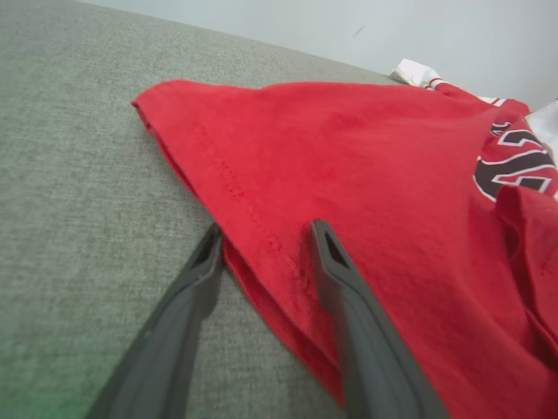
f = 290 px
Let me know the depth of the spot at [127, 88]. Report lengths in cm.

12.3

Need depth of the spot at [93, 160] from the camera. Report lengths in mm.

95

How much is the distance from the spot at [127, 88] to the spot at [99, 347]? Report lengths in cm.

10.8

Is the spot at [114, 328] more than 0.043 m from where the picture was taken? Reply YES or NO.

YES

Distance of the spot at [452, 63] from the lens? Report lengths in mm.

481

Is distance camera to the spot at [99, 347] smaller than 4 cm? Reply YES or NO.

NO

